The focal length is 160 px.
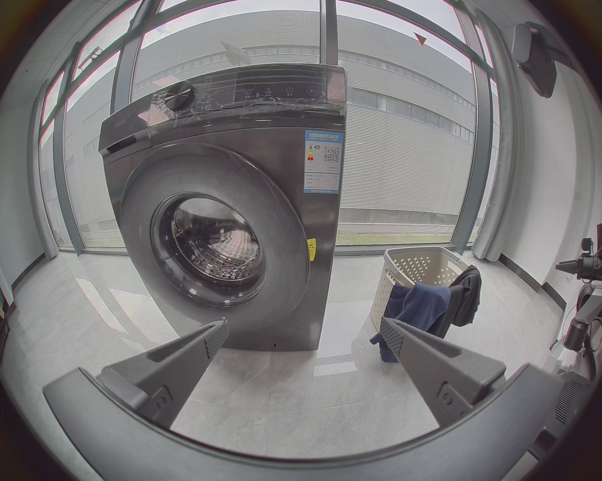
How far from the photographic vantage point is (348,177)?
3.403 feet

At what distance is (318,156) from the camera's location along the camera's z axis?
260mm

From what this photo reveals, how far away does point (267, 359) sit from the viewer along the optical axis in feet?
1.76

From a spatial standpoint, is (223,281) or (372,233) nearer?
(223,281)

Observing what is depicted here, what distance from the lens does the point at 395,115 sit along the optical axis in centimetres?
83.8

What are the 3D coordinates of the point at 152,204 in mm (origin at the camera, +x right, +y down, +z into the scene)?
(-326, -78, 279)

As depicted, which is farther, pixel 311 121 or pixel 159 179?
pixel 159 179

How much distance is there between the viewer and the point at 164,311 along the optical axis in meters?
0.45

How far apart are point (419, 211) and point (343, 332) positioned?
1178 mm

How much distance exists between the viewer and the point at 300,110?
21.8cm

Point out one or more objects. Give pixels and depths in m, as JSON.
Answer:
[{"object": "washing machine", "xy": [251, 207], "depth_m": 0.275}, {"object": "basket", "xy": [420, 266], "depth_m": 0.669}]

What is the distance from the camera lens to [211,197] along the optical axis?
277 millimetres

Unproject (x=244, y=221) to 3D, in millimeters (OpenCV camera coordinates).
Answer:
(-116, -38, 324)

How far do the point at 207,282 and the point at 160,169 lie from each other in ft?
1.08

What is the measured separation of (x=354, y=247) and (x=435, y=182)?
89.6cm

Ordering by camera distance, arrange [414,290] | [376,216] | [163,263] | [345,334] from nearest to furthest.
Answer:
[163,263] → [414,290] → [345,334] → [376,216]

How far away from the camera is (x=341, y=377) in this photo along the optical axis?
1.545ft

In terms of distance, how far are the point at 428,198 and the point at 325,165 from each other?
53.39 inches
